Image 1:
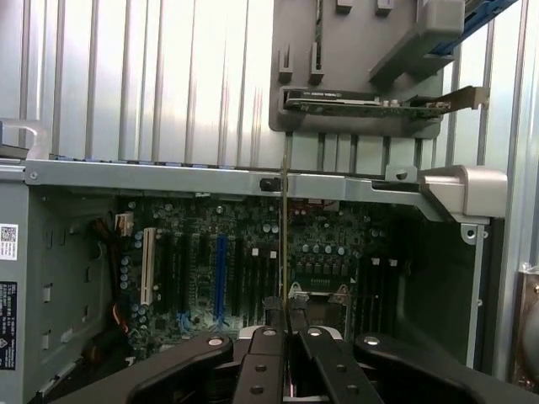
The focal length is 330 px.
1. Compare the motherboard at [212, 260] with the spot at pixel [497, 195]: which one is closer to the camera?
The spot at pixel [497, 195]
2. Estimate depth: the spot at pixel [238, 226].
38.3 centimetres
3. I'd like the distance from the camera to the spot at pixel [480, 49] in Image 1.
39.8 centimetres
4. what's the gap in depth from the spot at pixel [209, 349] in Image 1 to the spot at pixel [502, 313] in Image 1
32.0 centimetres
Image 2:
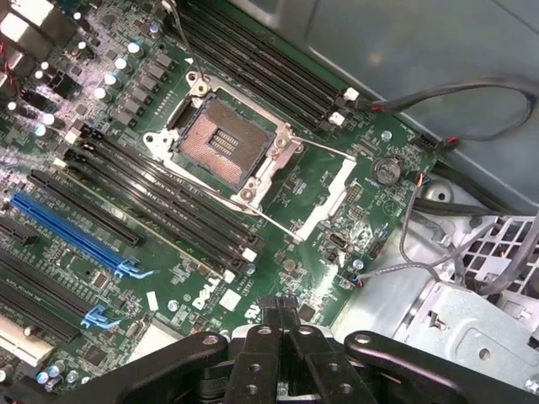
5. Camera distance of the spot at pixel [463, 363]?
17.3 centimetres
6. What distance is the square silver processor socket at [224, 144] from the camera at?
24.7 centimetres
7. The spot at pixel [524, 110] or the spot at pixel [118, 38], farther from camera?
The spot at pixel [118, 38]
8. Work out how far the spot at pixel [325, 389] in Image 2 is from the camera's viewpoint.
7.4 centimetres
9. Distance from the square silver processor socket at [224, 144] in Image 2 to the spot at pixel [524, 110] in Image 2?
18.4 centimetres
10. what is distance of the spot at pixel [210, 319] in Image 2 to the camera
24.6 centimetres
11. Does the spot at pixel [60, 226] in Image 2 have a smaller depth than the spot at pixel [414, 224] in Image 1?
Yes
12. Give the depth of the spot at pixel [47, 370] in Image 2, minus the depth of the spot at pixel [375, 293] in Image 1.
-15.4 centimetres
